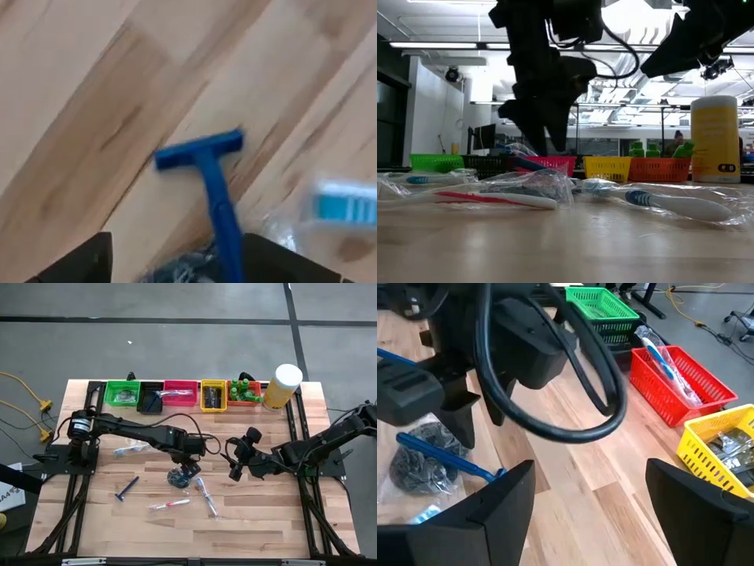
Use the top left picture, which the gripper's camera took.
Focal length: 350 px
Please tell me how far I should go up or down in the gripper's frame to center on the blue razor located at column 212, row 201. (Unit: millimetres) Leave out the unit. Positive means down. -> -4
How much approach distance remains between the fingertips and the blue razor located at column 212, row 201? (Unit: millimetres) Leave out the unit. -> 34
How far laterally do the gripper fingers have to travel to be aligned with the blue razor located at column 212, row 201? (Unit: millimetres) Leave out the unit. Count right as positive. -> 17
